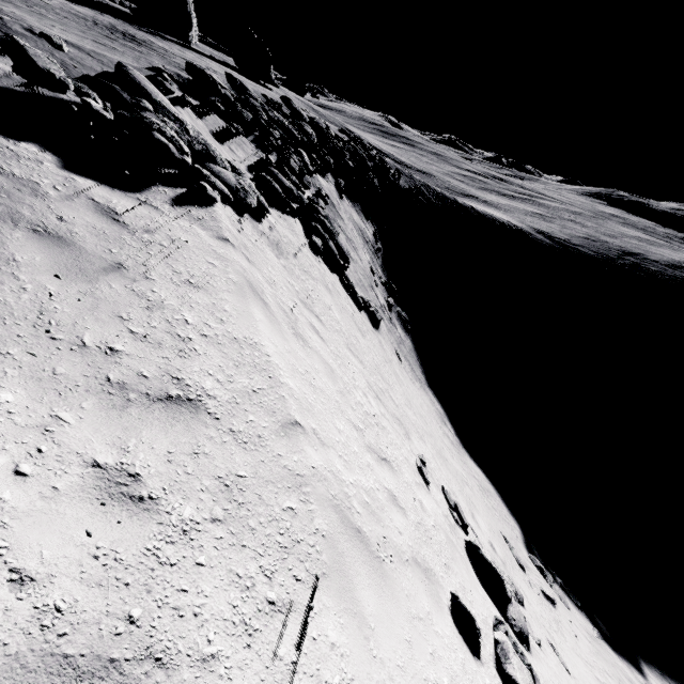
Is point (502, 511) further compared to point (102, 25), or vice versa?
point (102, 25)

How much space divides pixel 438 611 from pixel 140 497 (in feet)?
14.9

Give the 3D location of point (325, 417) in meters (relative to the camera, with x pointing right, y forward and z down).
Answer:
(-0.27, 5.62, 1.24)

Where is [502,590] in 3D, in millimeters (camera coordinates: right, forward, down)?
(4093, 8703, 6323)

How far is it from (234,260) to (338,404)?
3390mm

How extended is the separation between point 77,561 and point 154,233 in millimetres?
4649

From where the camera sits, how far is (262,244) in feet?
29.5

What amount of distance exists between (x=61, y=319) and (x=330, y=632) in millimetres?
3893

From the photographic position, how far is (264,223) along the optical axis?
33.1 ft

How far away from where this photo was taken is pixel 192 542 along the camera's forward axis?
9.07ft

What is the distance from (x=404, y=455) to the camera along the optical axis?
8969 mm

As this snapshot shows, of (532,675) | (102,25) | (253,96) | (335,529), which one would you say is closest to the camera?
(335,529)

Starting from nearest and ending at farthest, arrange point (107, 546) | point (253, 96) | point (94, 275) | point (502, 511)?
point (107, 546) → point (94, 275) → point (253, 96) → point (502, 511)

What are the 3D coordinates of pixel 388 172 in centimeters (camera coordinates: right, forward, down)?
(486, 3572, -1769)

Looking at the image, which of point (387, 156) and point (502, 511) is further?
point (387, 156)

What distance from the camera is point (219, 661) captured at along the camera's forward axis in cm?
229

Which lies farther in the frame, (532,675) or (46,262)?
(532,675)

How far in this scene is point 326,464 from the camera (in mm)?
4547

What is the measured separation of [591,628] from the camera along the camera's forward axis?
55.7ft

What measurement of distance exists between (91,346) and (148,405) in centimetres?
83

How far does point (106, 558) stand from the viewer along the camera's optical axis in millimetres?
2307

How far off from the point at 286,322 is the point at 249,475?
12.6 feet

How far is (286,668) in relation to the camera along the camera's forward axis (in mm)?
2527
